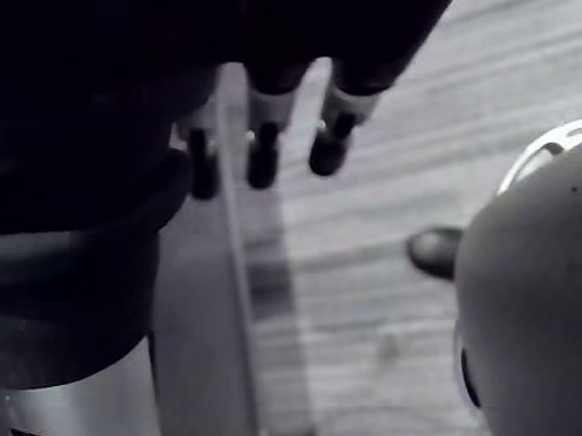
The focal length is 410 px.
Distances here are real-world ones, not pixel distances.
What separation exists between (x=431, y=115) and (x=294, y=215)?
0.796ft

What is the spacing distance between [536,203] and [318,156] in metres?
0.08

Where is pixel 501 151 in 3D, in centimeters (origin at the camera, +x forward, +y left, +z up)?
(60.4, -28.1, 9.0)

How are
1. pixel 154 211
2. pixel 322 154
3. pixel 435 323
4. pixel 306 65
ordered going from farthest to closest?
pixel 435 323, pixel 322 154, pixel 306 65, pixel 154 211

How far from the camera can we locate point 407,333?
0.59 m

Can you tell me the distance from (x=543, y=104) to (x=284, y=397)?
54.1 cm

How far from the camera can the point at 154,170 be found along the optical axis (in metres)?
0.06

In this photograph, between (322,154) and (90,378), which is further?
(322,154)

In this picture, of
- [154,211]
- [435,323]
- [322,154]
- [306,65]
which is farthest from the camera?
[435,323]

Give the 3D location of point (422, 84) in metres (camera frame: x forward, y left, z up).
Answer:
(0.634, -0.187, 0.195)

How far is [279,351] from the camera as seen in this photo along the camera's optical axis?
619 mm

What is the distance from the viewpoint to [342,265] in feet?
2.02

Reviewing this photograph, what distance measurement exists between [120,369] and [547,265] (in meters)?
0.15

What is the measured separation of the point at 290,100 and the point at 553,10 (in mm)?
635

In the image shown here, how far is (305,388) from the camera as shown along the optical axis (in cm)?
60.3

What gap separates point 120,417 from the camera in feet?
0.24

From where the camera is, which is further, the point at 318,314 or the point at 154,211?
the point at 318,314

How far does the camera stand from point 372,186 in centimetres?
62.7

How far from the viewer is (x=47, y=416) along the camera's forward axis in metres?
0.07

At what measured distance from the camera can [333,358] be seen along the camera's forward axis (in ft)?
1.97

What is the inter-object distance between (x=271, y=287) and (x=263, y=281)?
0.01 meters

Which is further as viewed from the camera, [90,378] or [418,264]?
[418,264]

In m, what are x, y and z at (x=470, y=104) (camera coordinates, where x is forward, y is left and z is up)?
(0.620, -0.248, 0.159)
